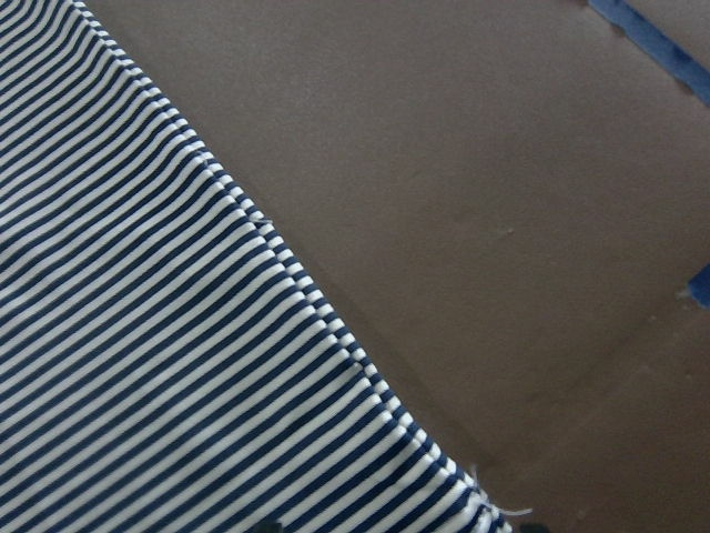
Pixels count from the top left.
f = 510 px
**Question:** From the camera, how far is pixel (415, 295)?
[A] 8.3 cm
[B] 3.9 cm
[C] 17.8 cm
[D] 38.4 cm
**Answer:** [C]

**Question:** In this picture, how far from the camera is pixel (114, 488)?
[A] 17.5 cm
[B] 8.4 cm
**Answer:** [A]

**Question:** So is pixel (0, 259) further from the camera than 50 cm, would you say?
[A] No
[B] Yes
**Answer:** [A]

**Question:** Give me the depth of pixel (95, 420).
[A] 11.5 cm
[B] 7.3 cm
[C] 28.6 cm
[D] 18.1 cm
**Answer:** [D]

